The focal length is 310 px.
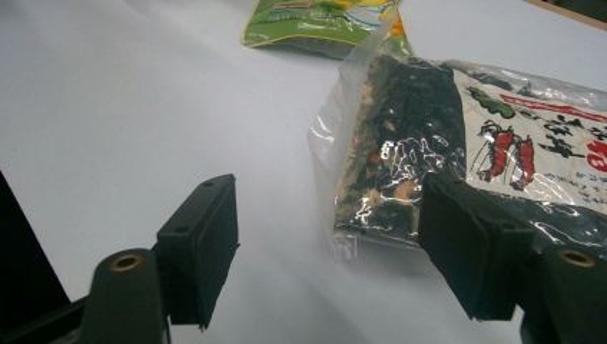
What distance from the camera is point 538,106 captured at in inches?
7.76

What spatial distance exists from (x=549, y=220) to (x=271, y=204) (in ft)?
0.427

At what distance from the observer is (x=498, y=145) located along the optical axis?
0.526 ft

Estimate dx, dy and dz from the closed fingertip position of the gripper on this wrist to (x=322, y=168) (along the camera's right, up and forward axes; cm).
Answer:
(0.3, 0.8, 7.1)

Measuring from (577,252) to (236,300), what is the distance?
4.63 inches

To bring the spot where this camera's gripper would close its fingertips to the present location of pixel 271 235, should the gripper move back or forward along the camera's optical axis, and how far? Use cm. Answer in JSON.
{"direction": "forward", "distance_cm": 4.2}

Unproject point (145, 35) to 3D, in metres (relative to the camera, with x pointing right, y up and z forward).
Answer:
(-0.132, 0.114, 0.259)

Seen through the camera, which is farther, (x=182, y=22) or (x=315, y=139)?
(x=182, y=22)

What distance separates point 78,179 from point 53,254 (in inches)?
1.68

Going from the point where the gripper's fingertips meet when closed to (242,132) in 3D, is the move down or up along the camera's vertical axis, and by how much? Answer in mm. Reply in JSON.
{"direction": "up", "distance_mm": 31}

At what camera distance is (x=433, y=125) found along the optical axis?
0.551 ft

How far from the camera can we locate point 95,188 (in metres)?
0.164

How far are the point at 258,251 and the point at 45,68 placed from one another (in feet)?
0.696

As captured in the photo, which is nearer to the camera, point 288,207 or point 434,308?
point 434,308

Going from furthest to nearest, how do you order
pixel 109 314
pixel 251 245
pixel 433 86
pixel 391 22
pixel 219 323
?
1. pixel 391 22
2. pixel 433 86
3. pixel 251 245
4. pixel 219 323
5. pixel 109 314

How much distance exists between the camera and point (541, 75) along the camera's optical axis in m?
0.268

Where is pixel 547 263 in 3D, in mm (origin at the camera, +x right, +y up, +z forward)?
(48, -18, 60)

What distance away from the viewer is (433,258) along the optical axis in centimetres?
8.9

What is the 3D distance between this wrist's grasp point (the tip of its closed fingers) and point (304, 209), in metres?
0.055

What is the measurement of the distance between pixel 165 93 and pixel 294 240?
0.140 metres

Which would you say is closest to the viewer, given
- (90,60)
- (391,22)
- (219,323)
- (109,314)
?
(109,314)

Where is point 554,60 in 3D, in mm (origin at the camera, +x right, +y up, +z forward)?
(232, 102, 285)

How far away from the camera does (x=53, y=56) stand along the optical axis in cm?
23.1

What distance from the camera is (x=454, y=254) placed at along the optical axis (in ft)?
0.259

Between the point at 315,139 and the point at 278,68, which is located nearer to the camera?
the point at 315,139

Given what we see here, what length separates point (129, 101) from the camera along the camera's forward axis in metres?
0.208

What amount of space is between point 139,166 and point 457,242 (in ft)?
0.538
